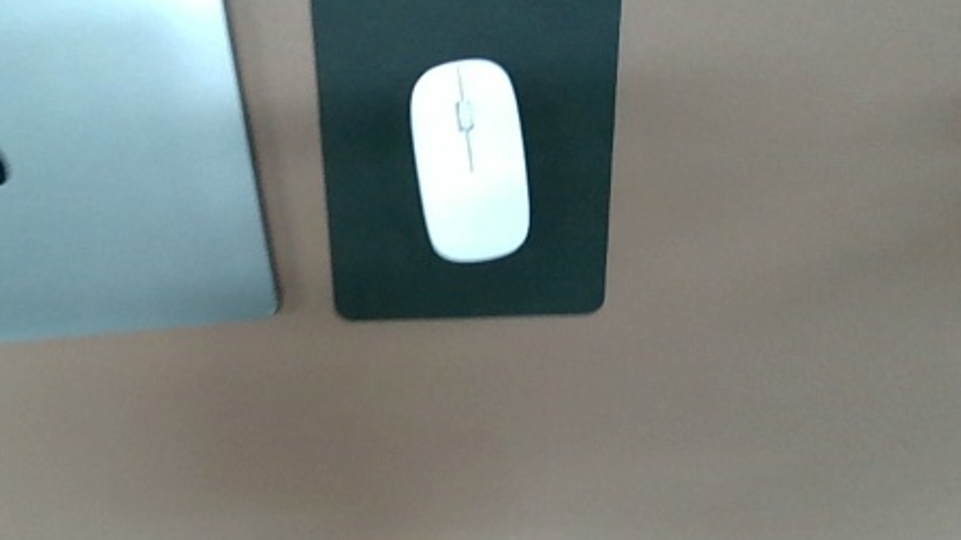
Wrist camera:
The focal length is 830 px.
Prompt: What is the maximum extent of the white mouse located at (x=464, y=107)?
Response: 11.1 centimetres.

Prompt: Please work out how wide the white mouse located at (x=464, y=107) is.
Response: 6.0 centimetres.

